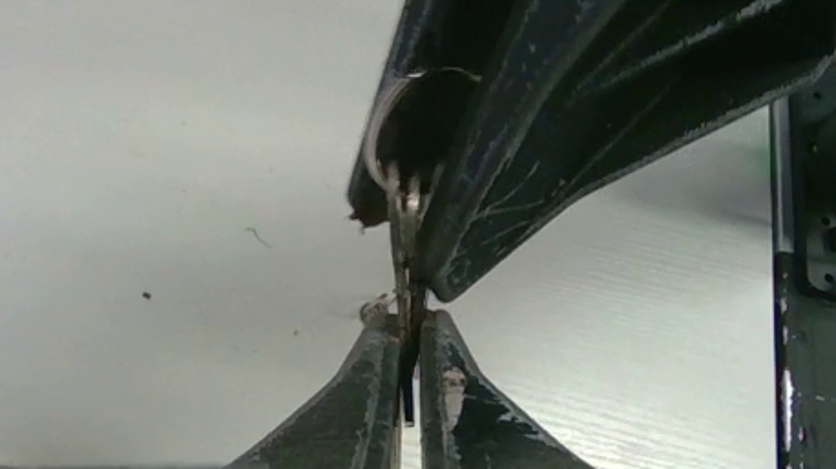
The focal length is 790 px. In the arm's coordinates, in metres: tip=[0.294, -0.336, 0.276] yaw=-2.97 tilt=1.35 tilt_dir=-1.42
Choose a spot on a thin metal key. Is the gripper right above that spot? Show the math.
Thin metal key: pixel (409, 269)
Going straight down, the gripper lands at: (410, 323)
Offset right in the picture ≈ -0.003 m
Offset up in the picture ≈ 0.001 m
Picture right, in the arm's axes = (cos(yaw), sin(yaw)) = (cos(-2.97), sin(-2.97)) = (-0.985, -0.171)
Picture up, in the arm's axes = (-sin(yaw), cos(yaw)) = (0.171, -0.985)
Move = offset right · picture right + offset up · picture up = -0.003 · (-0.985, -0.171) + 0.001 · (0.171, -0.985) = (0.003, 0.000) m
Goal = tip + move = (0.294, -0.336) + (0.003, 0.000) = (0.297, -0.336) m
Distance to move = √(0.003² + 0.000²) = 0.003 m
Lined up (within 0.02 m)? 0.003 < 0.02, so yes
